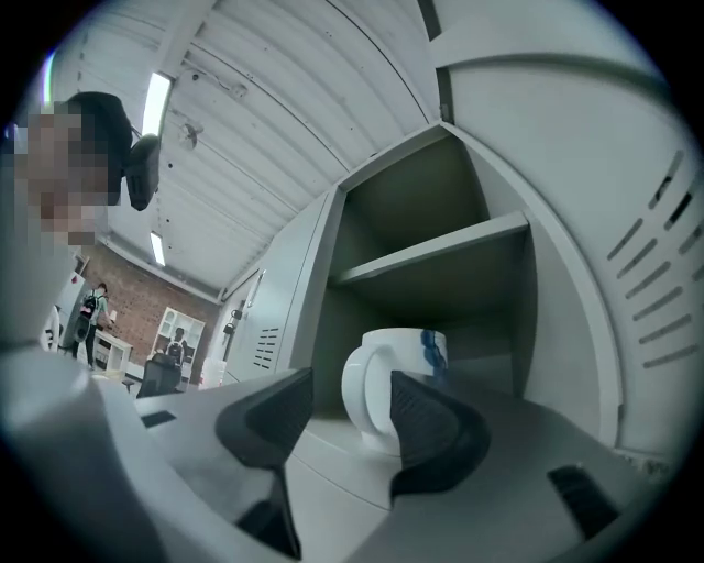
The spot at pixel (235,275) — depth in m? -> 3.09
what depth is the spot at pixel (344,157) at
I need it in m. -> 1.17
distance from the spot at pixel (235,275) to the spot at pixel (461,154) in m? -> 3.90
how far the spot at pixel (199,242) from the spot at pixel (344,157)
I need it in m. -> 2.71
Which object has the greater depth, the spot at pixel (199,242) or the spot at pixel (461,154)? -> spot at pixel (199,242)
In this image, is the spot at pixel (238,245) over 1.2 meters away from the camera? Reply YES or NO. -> YES
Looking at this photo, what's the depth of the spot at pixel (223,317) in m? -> 3.27
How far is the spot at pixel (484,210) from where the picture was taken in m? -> 0.28
